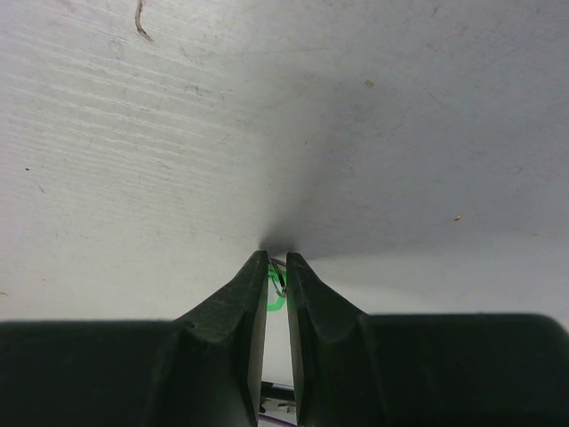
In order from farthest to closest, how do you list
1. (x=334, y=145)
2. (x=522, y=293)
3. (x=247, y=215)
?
(x=522, y=293), (x=247, y=215), (x=334, y=145)

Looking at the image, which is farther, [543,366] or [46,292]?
[46,292]

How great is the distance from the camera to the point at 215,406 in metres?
0.06

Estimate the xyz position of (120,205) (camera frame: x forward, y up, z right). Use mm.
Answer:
(135, 2, -63)

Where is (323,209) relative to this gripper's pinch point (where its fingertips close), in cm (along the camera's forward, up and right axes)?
(-2.3, 2.0, 1.7)

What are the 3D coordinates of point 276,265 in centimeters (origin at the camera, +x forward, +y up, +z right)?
(15.9, -2.4, -0.3)

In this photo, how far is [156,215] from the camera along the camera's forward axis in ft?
0.45

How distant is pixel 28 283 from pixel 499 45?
0.25 metres

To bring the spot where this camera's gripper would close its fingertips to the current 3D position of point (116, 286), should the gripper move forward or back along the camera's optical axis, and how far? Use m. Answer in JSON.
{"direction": "forward", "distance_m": 0.047}

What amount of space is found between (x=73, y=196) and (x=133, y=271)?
0.06 m

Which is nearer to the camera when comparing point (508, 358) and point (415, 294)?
point (508, 358)

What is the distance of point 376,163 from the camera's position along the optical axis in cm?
10.6

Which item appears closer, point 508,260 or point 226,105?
point 226,105

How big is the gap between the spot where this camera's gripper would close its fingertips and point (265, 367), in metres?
0.20

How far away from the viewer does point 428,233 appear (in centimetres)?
13.2

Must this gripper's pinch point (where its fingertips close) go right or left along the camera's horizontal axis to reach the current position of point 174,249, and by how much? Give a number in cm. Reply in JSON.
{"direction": "left", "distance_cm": 4.6}

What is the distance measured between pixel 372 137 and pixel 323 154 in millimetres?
15

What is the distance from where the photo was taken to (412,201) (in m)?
0.12

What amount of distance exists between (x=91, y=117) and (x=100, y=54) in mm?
23

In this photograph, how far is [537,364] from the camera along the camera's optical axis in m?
0.03

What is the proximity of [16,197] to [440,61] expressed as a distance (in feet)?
0.51

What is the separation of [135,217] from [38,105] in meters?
0.05

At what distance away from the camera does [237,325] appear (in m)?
0.07

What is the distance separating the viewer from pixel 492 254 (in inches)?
5.50

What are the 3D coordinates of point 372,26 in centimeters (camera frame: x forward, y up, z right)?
(7.5, 4.0, 2.0)

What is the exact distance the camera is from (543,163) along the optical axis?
100mm

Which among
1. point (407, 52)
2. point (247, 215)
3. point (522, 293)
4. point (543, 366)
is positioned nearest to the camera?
point (543, 366)
